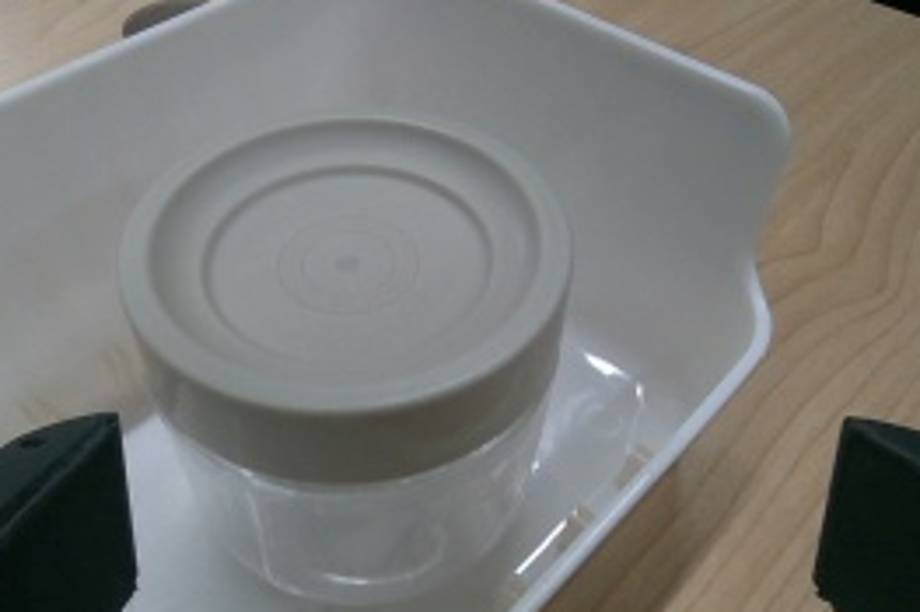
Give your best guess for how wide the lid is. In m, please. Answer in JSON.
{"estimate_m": 0.072}
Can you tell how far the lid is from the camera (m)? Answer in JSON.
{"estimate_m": 0.139}
